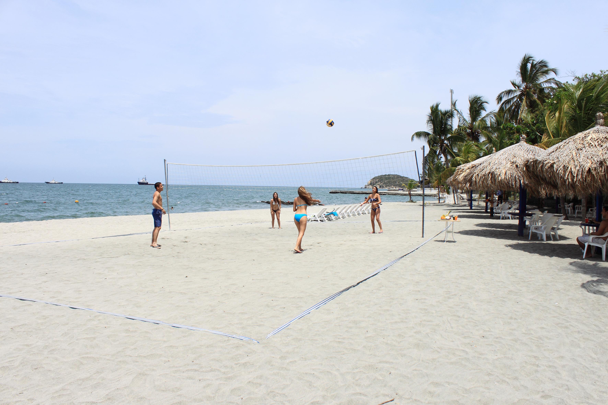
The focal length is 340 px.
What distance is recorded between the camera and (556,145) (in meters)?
6.73

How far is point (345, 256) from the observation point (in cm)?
600

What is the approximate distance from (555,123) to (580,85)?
1.57 m

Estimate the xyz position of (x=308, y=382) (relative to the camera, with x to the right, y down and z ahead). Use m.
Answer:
(0.03, 1.18, 2.24)

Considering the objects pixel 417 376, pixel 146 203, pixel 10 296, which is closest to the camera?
pixel 417 376

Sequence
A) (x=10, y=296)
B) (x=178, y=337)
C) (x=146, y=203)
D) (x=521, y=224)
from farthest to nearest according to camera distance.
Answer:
(x=146, y=203) > (x=521, y=224) > (x=10, y=296) > (x=178, y=337)

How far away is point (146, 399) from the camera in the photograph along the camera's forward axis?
80.7 inches

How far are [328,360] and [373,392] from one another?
0.47 metres

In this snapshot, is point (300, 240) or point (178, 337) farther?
point (300, 240)

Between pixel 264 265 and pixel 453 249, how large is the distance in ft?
12.2

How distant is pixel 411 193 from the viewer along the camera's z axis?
236 ft

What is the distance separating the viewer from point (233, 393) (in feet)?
6.96

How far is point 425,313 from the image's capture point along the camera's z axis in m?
3.41

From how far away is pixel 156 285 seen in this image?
441 cm

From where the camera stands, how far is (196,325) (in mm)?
3127

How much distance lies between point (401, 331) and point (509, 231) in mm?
8012

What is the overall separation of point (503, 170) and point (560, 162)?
7.58ft

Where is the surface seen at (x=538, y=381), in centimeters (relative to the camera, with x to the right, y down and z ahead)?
(154, 118, 225)

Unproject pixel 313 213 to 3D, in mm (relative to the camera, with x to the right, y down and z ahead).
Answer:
(429, 492, 15039)

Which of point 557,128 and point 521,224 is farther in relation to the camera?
point 557,128

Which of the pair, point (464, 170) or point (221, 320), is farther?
point (464, 170)

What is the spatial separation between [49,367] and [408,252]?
208 inches

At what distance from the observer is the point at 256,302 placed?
3703 millimetres
